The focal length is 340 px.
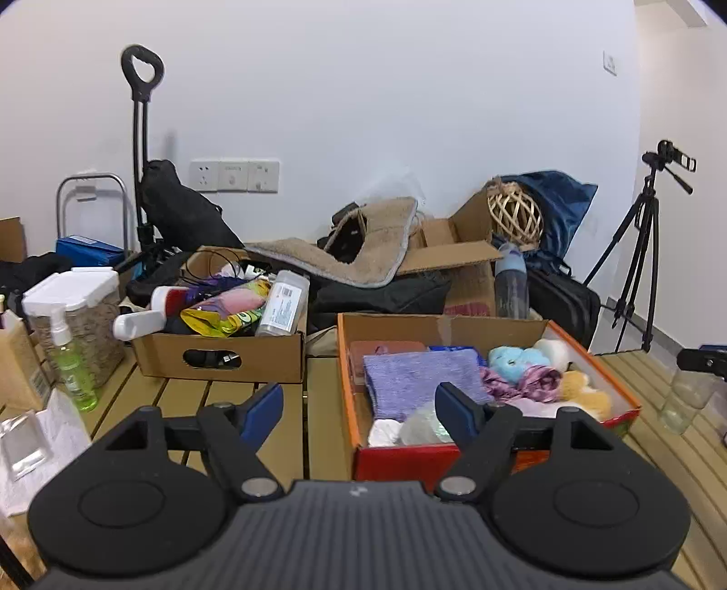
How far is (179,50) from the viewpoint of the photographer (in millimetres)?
649

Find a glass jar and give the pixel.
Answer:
(685,400)

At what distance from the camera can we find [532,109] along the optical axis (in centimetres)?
86.0

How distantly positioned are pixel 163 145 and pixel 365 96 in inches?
22.95

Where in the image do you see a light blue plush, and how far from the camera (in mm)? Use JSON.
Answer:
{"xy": [510, 363], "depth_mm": 409}

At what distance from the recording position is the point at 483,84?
815mm

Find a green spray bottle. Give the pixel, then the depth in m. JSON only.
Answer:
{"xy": [73, 371], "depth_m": 0.270}

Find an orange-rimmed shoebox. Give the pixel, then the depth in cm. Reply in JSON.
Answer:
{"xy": [347, 386], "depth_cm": 29.4}

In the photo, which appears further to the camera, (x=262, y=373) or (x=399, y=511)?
(x=262, y=373)

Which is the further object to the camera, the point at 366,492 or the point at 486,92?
the point at 486,92

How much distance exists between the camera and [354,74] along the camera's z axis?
0.769 metres

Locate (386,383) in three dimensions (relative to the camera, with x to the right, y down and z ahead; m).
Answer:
(0.027, 0.080, 0.338)

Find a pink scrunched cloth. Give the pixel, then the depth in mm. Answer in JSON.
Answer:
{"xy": [531, 384], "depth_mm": 349}

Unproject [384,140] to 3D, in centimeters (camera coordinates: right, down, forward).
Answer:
(6.7, -45.4, 86.2)

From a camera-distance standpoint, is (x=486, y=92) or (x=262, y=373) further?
(x=486, y=92)

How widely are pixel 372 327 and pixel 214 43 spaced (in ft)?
2.924

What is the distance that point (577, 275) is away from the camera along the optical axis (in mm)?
1139

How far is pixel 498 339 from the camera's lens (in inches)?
18.33

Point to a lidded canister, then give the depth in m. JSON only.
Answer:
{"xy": [77, 312], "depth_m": 0.276}

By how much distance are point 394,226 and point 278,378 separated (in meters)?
0.383

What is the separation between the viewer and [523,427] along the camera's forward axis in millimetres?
88

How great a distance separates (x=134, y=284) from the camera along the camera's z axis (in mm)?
492

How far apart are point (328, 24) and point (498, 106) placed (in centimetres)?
55.9
